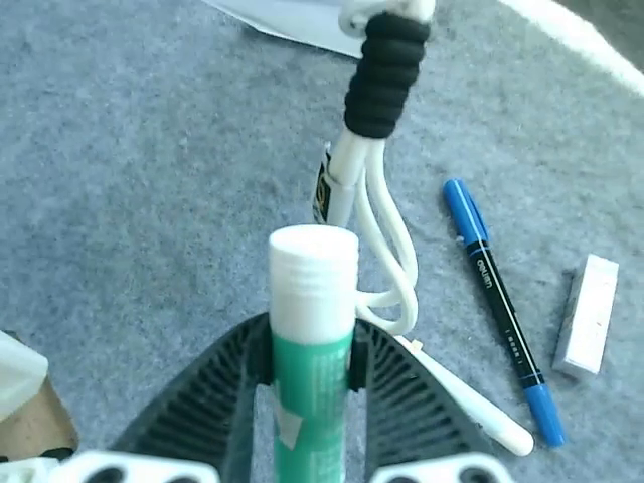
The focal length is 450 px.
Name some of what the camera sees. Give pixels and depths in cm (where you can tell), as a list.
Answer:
- white cap [314,287]
- small white eraser block [586,313]: 21.3 cm
- short white stick [474,403]: 20.0 cm
- blue pen [498,311]: 22.2 cm

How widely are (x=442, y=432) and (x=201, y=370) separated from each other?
52 mm

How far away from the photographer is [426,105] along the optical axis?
29.0 centimetres

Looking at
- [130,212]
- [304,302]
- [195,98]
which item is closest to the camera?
[304,302]

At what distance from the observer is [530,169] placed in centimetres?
26.8

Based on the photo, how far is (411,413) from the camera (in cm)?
9.1

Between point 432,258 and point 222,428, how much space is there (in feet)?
0.572

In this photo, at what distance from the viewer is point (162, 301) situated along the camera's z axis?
231 mm

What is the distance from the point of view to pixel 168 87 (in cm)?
29.7

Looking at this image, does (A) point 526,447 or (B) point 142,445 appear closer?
(B) point 142,445

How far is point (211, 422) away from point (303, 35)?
0.292m

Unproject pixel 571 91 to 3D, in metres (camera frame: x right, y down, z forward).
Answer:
(0.154, -0.098, 0.296)

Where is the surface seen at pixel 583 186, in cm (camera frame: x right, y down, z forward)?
(14.4, -3.2, 26.3)

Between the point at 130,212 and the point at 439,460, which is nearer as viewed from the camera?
the point at 439,460

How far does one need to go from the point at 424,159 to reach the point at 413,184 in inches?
0.77

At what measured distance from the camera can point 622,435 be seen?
0.666ft

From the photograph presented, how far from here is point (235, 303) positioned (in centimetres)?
23.1

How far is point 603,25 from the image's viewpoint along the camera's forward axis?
324 mm
